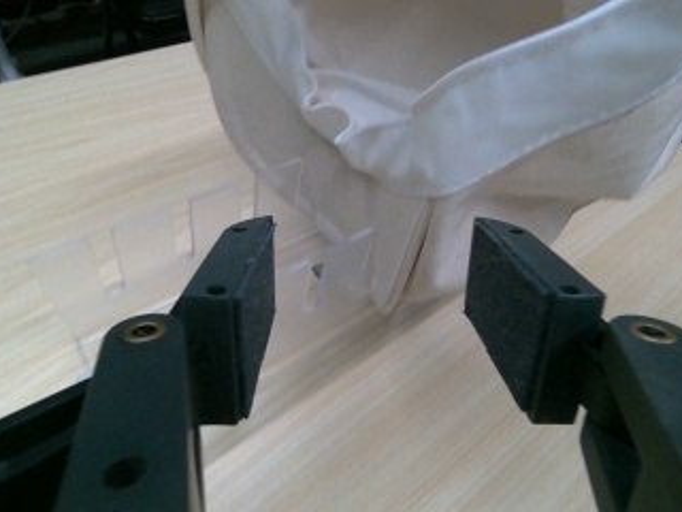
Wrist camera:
Input: closer one? point [150, 363] / point [139, 229]
Reply in plain English.
Output: The closer one is point [150, 363].
Input: is point [320, 114] behind point [116, 350] depth-wise
(yes/no)
Output: Yes
Input: Which has the larger distance to the camera, point [205, 370] or point [111, 156]? Reply in plain English.
Output: Point [111, 156] lies farther out.
Input: From point [320, 114], how far is point [111, 156]? Reply in plain English.
Output: approx 21.2 cm
Input: What's the distance to point [9, 148] from the camera position? Reply in plain English.
Output: About 34.0 cm from the camera.
